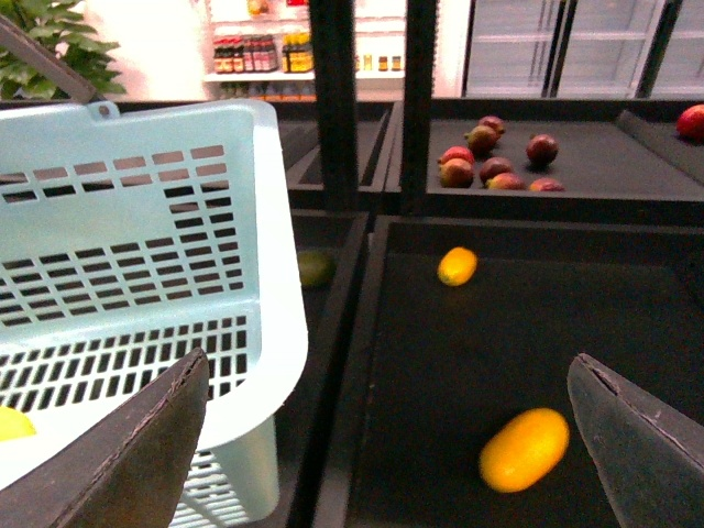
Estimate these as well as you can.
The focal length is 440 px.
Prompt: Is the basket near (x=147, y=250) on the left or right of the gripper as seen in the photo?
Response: Left

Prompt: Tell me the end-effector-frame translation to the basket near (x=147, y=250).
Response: Left 7.6 inches, down 4.4 inches and forward 10.8 inches

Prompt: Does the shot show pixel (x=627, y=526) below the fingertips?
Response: Yes

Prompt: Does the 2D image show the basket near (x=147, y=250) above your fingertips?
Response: Yes

